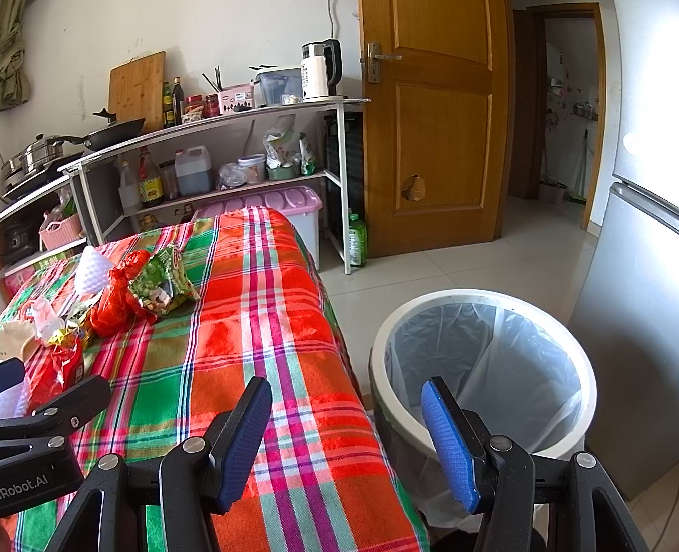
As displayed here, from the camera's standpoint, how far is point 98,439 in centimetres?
15.1

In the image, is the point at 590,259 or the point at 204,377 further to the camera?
the point at 590,259

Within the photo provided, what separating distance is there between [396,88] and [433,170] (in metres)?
0.414

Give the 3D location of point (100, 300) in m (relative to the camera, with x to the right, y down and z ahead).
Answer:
(-0.261, 0.019, 0.263)

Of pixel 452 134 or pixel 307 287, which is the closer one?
pixel 307 287

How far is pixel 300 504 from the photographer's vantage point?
129 mm

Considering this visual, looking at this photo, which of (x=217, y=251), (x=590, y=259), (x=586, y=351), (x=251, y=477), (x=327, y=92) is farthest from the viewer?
(x=590, y=259)

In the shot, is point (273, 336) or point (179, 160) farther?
point (179, 160)

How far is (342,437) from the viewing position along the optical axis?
0.547 feet

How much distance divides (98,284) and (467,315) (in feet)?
1.590

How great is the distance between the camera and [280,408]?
186 millimetres

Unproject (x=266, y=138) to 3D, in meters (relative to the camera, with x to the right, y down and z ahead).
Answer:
(-0.296, -0.565, 1.151)

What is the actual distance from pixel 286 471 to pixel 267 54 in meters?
1.579

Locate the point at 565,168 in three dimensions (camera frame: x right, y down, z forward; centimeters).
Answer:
(237.9, -122.3, 250.1)

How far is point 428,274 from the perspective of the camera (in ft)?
4.338

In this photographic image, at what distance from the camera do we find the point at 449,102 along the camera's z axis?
1.161 meters

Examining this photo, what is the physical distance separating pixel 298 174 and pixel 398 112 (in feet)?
1.687

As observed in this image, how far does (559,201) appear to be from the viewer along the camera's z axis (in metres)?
2.473

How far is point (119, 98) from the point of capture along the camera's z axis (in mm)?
995

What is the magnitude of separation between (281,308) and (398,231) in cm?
120.4

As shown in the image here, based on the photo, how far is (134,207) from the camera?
1.172m

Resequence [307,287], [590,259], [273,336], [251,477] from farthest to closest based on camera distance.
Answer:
[590,259]
[307,287]
[273,336]
[251,477]

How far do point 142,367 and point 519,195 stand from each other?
2.987 metres
